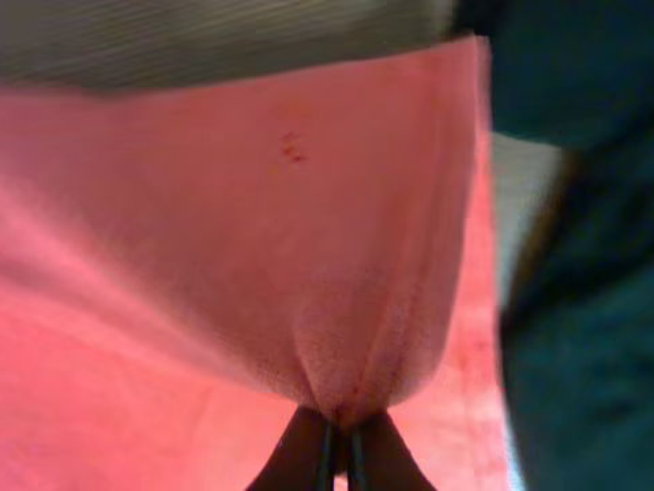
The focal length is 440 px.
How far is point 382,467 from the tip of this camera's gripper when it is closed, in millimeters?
36

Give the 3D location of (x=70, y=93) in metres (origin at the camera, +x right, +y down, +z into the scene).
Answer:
(-0.113, -0.067, 0.197)

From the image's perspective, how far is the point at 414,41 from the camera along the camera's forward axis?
0.173m

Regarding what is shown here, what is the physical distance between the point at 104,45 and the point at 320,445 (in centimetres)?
19.4

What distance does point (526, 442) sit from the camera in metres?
0.202

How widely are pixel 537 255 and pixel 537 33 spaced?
87 mm

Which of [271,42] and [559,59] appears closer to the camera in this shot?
[559,59]

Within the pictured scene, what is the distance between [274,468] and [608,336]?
175 mm

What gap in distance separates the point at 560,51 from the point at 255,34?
118 mm

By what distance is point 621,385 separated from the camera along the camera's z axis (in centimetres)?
18.7

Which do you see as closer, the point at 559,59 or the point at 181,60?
the point at 559,59

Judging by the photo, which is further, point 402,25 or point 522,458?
point 522,458

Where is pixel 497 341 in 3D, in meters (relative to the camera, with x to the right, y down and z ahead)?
(0.076, 0.042, 0.193)

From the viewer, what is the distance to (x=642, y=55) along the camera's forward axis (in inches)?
5.97

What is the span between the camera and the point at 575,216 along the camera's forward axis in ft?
0.573

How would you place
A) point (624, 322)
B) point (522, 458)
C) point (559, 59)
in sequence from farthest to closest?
1. point (522, 458)
2. point (624, 322)
3. point (559, 59)

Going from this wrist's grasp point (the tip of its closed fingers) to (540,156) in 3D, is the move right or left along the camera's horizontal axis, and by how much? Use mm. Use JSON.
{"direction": "right", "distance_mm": 84}

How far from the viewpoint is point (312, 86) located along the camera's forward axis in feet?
0.583

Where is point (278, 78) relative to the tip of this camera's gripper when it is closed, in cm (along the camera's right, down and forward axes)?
(-2.2, -10.3, 8.6)

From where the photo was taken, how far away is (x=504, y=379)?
7.71 inches

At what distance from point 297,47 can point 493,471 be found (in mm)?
209

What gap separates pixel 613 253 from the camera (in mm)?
172

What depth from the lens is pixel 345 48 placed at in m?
0.177

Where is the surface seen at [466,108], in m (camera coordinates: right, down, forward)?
(0.053, -0.052, 0.167)

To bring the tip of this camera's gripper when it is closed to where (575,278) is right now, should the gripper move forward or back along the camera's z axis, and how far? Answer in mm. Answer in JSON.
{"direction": "forward", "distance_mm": 83}

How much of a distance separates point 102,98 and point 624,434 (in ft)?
0.899

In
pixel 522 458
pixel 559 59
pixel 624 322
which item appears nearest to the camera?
pixel 559 59
